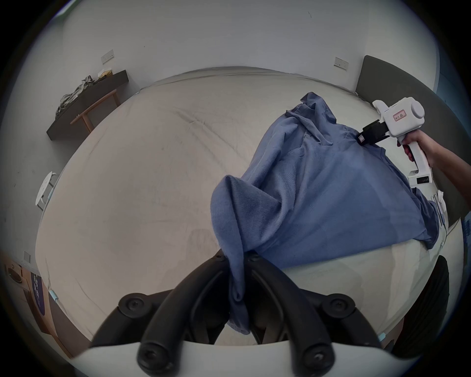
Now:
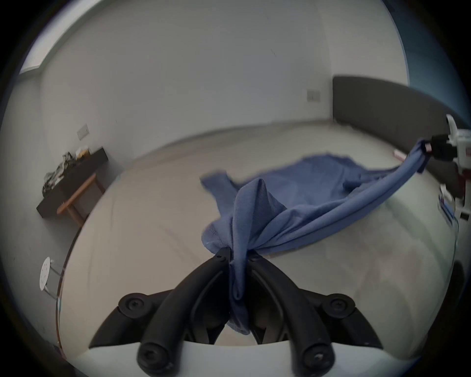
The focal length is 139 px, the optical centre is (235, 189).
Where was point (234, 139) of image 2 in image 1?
[254, 73]
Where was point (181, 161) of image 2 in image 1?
[202, 79]
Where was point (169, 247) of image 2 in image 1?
[180, 114]
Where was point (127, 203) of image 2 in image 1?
[146, 102]
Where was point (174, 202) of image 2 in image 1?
[191, 96]
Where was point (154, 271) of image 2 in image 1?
[160, 127]
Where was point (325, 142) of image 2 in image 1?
[337, 96]
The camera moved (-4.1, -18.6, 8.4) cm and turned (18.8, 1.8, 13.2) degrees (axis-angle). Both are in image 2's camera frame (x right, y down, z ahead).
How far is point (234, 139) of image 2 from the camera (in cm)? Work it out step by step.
Same point in image 1: (254, 73)
Lens distortion: too large to triangulate
Estimated depth ≈ 81.7 cm
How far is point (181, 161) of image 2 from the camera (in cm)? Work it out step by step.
Same point in image 1: (202, 79)
Lens distortion: too large to triangulate
Estimated depth ≈ 68.4 cm
